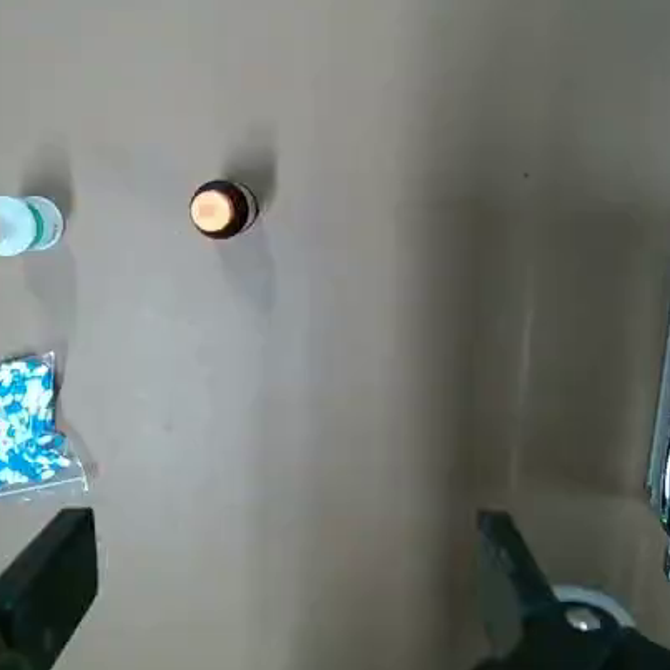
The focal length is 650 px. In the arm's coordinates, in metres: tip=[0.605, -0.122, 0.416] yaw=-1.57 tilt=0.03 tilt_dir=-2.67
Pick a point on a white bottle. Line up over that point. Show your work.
White bottle: at (5, 226)
Where the gripper would land: (316, 297)
Offset right in the image ≈ -0.227 m
Offset up in the image ≈ 0.065 m
Image right, in the arm's axes = (cos(yaw), sin(yaw)) = (cos(-1.57), sin(-1.57)) = (0.001, -1.000)
Image up, in the arm's axes = (-sin(yaw), cos(yaw)) = (1.000, 0.001)
Move = offset right × image right + offset up × image up = -0.227 × (0.001, -1.000) + 0.065 × (1.000, 0.001) = (0.065, 0.227) m
Target = tip + move = (0.605, -0.122) + (0.065, 0.227) = (0.670, 0.105) m
Distance to move = √(0.065² + 0.227²) = 0.236 m
Lined up before the move (within 0.02 m)? 0.236 ≥ 0.02, so no
